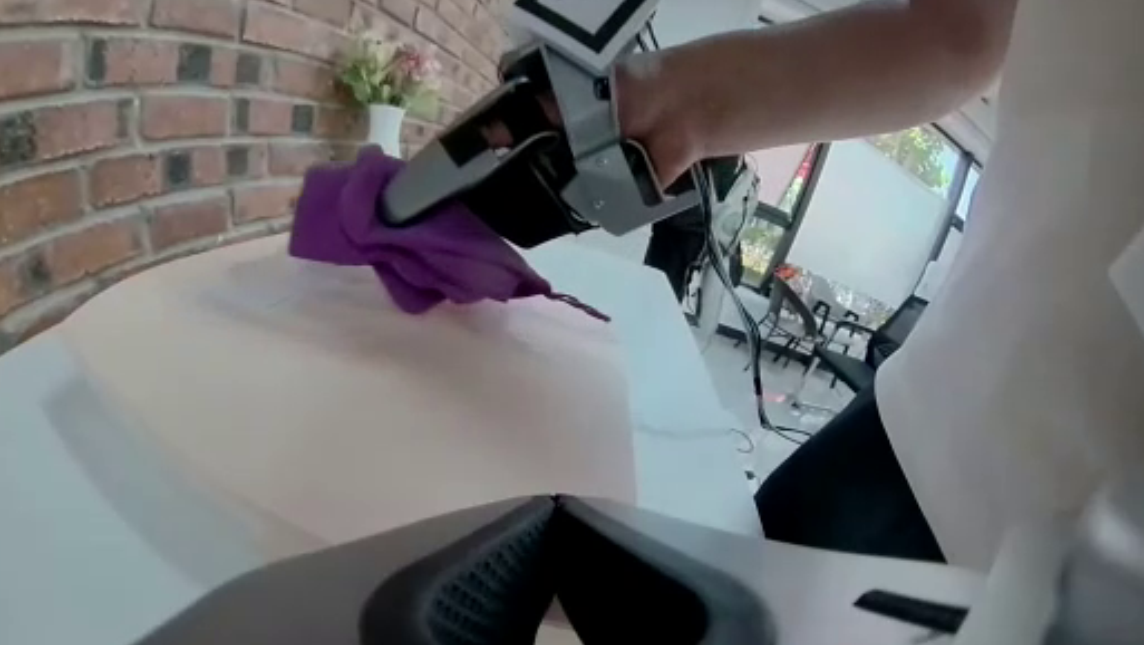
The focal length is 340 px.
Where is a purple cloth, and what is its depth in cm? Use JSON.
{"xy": [451, 257], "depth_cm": 19.4}
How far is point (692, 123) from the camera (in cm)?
16.6
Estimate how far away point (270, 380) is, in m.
0.202
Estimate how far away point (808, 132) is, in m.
0.160
